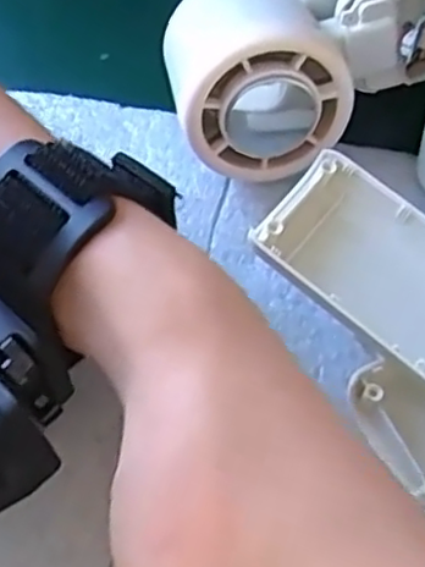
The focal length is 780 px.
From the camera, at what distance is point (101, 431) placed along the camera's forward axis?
233mm

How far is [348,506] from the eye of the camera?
15.0 centimetres

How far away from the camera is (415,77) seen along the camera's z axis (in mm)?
282

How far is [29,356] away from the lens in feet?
0.642

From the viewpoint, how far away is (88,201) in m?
0.183

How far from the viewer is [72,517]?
0.225 metres

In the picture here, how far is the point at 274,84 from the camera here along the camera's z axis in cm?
26.4

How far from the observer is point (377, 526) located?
148 mm
